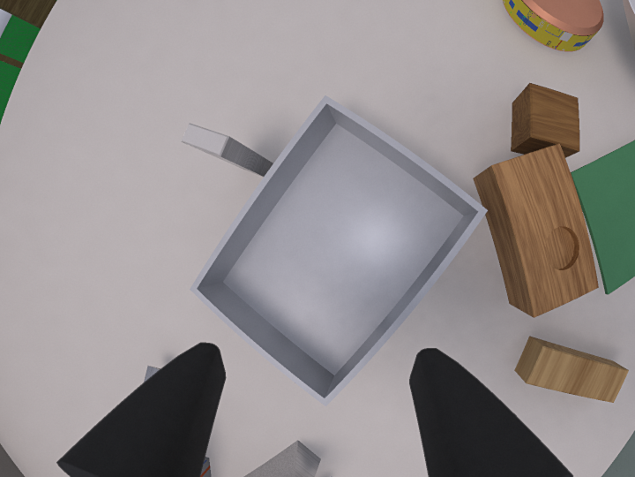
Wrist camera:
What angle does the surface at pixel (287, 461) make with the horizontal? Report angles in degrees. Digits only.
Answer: 73
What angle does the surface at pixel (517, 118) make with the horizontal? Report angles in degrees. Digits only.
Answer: 90
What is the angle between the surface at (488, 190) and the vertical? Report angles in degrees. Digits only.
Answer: 0
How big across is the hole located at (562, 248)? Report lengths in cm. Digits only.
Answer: 2.5
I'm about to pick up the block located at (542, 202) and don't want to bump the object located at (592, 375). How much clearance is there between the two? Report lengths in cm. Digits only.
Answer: 2.8
